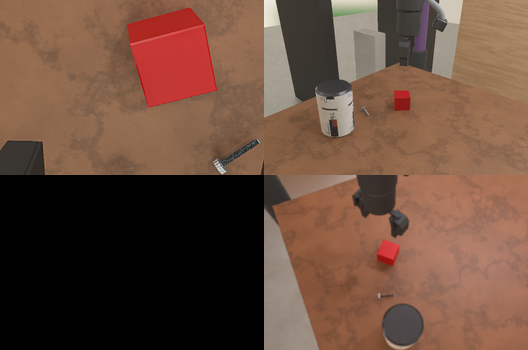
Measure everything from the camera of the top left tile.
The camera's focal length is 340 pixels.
The TCP must translate sideways to align with the cube near (172, 56), by 1.7 cm to the right.
Distance from the claw tips to the bolt near (234, 156) is estimated at 16.5 cm.
Looking through the wrist camera, the vertical separation between the gripper's forward line and the cube near (172, 56) is 0.3 cm up.
The camera is separated from the cube near (172, 56) by 18.0 cm.
